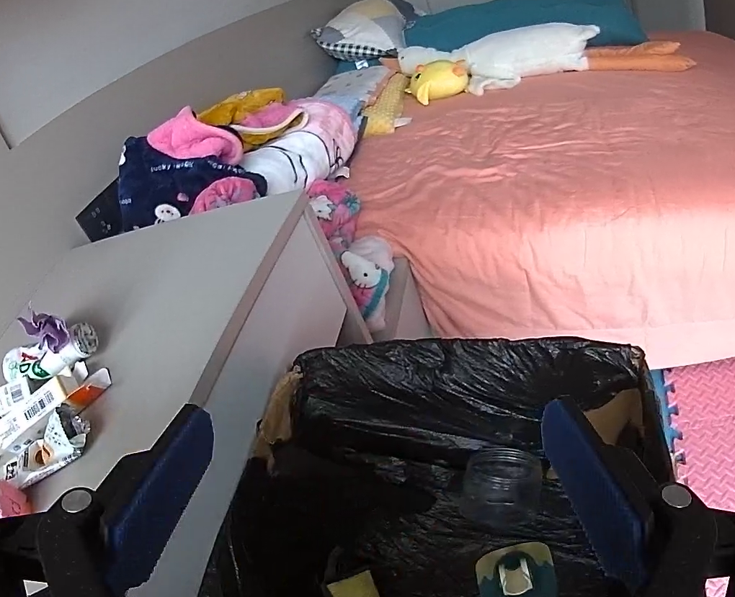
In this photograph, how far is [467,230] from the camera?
844mm

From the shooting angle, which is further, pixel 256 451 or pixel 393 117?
pixel 393 117

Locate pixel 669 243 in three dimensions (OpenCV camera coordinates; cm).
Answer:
(58.5, -10.3, 71.2)

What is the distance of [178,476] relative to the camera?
90 mm

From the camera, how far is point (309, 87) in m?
1.620

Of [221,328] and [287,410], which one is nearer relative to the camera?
[221,328]

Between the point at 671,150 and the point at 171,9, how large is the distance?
1.284 metres

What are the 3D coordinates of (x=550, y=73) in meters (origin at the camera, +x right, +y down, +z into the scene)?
(0.643, -0.791, 1.324)

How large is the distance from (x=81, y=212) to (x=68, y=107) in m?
0.210

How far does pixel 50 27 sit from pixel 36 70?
4.19 inches

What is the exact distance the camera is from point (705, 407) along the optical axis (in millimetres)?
816

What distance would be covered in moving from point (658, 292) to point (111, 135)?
3.831ft

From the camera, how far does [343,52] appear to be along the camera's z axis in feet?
5.579

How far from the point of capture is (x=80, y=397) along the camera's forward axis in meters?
0.310

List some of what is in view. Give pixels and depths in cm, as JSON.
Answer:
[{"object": "pink sheet", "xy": [630, 206], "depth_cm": 73.9}, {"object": "cup", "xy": [504, 487], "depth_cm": 42.6}]

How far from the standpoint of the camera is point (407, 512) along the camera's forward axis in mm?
448

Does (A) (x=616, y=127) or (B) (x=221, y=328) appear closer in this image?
(B) (x=221, y=328)

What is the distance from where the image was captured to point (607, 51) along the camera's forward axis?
1.260 metres
